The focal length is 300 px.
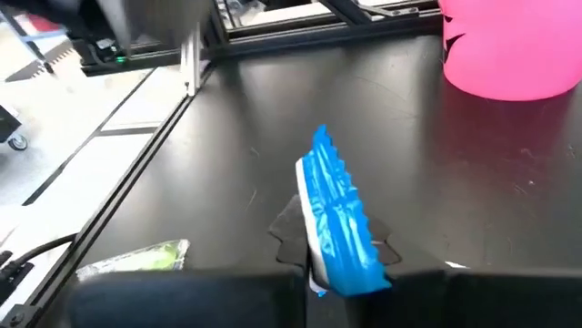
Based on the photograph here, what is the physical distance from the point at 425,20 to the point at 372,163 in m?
0.253

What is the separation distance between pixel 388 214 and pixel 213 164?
0.166m

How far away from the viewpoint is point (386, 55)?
1.195 feet

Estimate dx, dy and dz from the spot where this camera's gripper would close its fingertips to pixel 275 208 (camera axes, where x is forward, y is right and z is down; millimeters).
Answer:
(120, -22, 17)

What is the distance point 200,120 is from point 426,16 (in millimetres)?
313

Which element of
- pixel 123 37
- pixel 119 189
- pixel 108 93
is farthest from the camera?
pixel 108 93

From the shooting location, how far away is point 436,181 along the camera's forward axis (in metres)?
0.213

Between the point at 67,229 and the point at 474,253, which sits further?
the point at 67,229

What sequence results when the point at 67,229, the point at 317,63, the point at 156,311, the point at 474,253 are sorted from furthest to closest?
the point at 317,63 > the point at 67,229 > the point at 474,253 > the point at 156,311

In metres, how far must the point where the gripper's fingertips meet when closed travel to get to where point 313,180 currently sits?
0.028

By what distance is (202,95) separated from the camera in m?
0.393

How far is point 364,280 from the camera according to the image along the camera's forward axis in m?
0.062

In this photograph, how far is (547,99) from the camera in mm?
248

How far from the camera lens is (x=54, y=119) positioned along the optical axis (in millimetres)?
2423

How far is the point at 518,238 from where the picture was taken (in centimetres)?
17.2

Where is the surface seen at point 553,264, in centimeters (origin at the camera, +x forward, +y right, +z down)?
(15.8, 14.3, 5.5)

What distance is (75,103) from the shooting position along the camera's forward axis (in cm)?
258.3

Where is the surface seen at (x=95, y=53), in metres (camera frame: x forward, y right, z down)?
(0.510, -0.339, -0.190)

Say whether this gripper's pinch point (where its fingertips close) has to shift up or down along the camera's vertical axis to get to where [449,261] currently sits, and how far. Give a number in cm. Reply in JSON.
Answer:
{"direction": "down", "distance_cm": 3.9}

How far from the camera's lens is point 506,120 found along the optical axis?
24.1cm

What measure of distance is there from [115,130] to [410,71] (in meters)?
2.204

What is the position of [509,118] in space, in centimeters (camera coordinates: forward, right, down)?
(24.2, 18.2, -3.6)

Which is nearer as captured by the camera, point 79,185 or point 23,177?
point 79,185

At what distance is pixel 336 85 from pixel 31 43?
4179mm

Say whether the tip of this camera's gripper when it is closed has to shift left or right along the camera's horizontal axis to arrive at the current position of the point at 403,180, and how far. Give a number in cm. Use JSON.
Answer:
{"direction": "right", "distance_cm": 7.5}

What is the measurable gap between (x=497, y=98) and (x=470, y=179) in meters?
0.104

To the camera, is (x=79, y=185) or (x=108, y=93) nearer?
(x=79, y=185)
